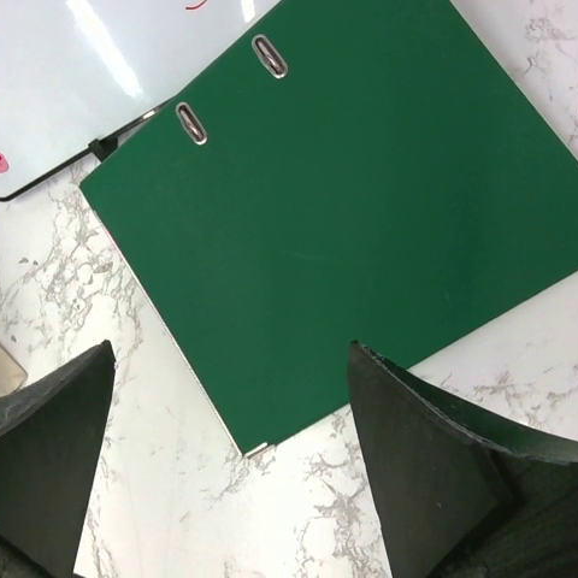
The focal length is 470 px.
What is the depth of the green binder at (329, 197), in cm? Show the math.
Actual size ≈ 30.9 cm
Edges: (156, 304), (513, 85)
Size in pixels = √((513 − 156)² + (304 − 85)²) = 419 px
Depth = focal length × actual size / size in pixels = 470 × 30.9 / 419 = 34.7 cm
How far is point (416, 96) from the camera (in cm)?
33.0
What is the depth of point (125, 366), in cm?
45.9
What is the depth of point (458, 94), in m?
0.322
